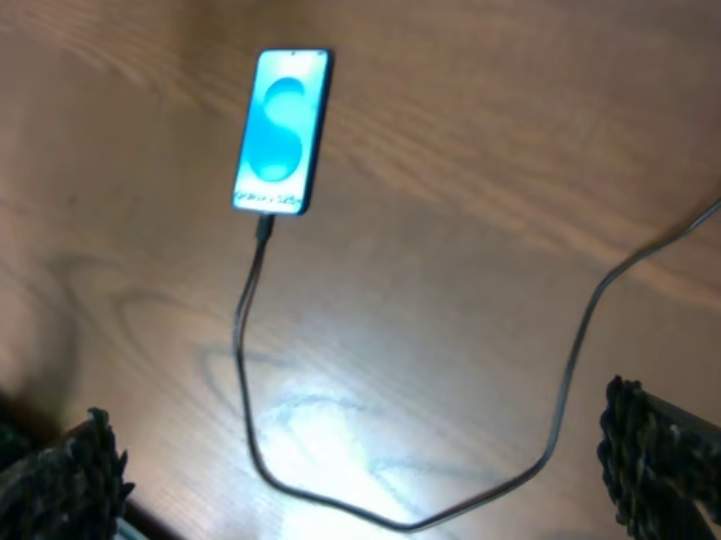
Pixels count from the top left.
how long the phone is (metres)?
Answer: 0.156 metres
